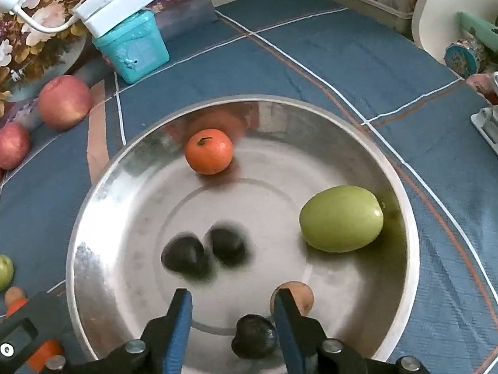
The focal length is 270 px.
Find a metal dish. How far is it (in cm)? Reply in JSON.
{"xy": [91, 211], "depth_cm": 18.9}
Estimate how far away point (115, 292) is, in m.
0.182
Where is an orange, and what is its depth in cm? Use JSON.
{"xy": [210, 150], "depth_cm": 18.6}
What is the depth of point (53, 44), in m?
0.261
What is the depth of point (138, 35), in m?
0.251
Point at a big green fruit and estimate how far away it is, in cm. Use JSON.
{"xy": [340, 217], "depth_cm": 13.7}
